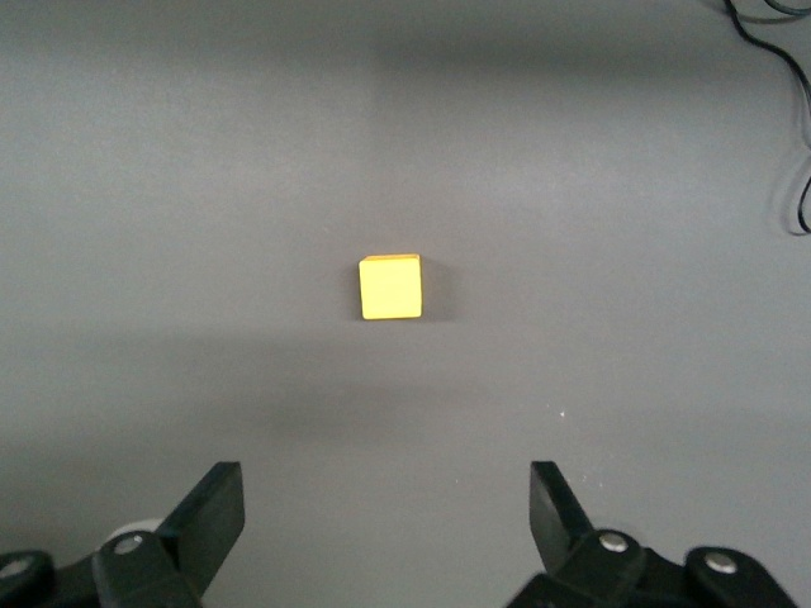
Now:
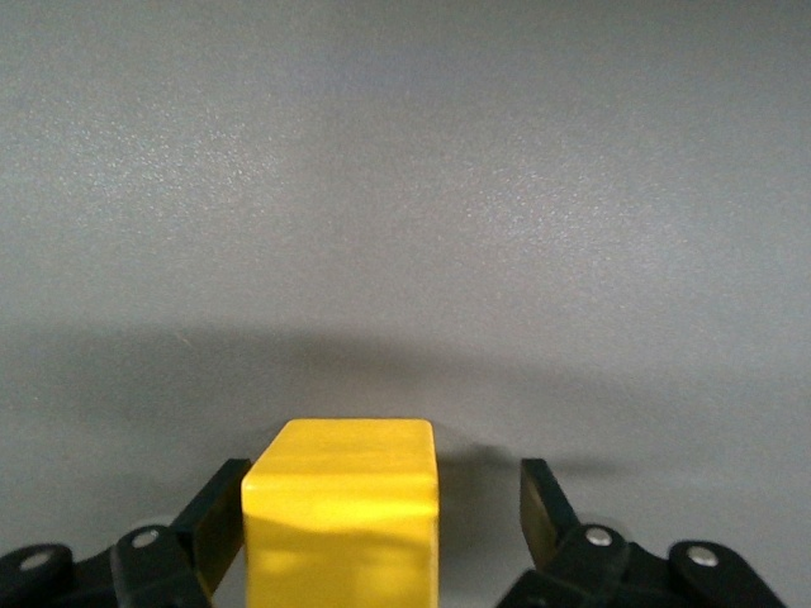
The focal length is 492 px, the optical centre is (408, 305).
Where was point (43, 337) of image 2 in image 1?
[271, 231]
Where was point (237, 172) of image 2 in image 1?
[338, 165]
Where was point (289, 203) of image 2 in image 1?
[358, 175]
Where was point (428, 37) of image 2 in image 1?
[406, 109]
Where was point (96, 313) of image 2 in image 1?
[290, 221]
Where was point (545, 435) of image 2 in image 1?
[458, 259]
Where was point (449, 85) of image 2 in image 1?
[415, 127]
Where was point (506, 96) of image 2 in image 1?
[436, 130]
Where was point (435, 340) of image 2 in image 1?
[415, 224]
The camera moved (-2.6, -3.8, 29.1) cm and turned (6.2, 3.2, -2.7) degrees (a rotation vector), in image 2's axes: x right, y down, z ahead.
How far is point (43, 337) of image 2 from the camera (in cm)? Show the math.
Match in image 1: (271, 231)
Lens distortion: small
With the camera's turn undone = (271, 231) rotated by (-6.2, -3.2, 2.7) degrees = (245, 277)
Parallax in x = 245 - 43 = 202 px
Pixels from centre = 245 - 408 = -163 px
Depth = (focal length * move right - pixels from centre * move ahead) / parallax = (492 * (-2.6) - (-163) * 29.1) / 202 = (-1279.2 - (-4743.3)) / 202 = 3464.1 / 202 = 17.1 cm
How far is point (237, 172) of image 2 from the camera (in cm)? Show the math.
Match in image 1: (338, 165)
Lens distortion: small
With the camera's turn undone = (338, 165) rotated by (-6.2, -3.2, 2.7) degrees = (317, 216)
Parallax in x = 317 - 237 = 80 px
Pixels from centre = 317 - 408 = -91 px
Depth = (focal length * move right - pixels from centre * move ahead) / parallax = (492 * (-2.6) - (-91) * 29.1) / 80 = (-1279.2 - (-2648.1)) / 80 = 1368.9 / 80 = 17.1 cm
